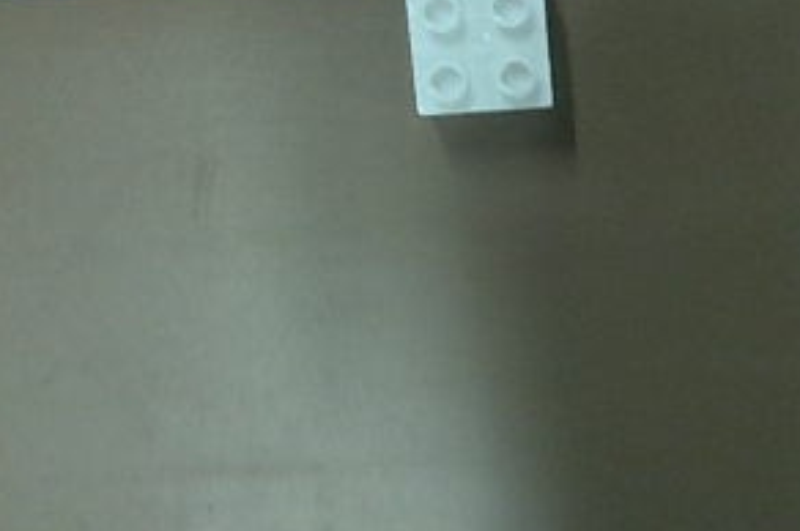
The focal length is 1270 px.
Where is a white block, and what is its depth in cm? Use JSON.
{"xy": [480, 36], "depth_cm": 29.4}
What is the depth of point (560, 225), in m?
0.323
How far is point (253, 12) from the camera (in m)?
0.311
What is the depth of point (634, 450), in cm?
33.4
